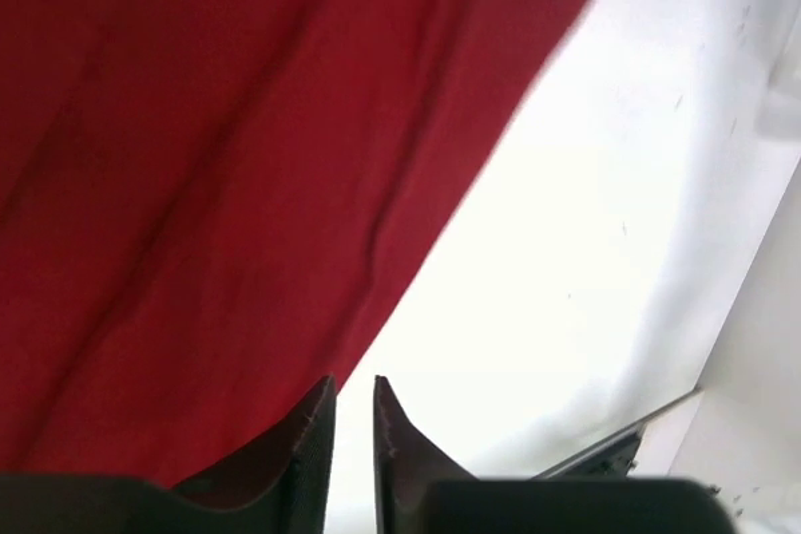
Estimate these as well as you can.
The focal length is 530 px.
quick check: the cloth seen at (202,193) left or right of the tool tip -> Left
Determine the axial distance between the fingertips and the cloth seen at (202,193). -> Approx. 3.1 inches
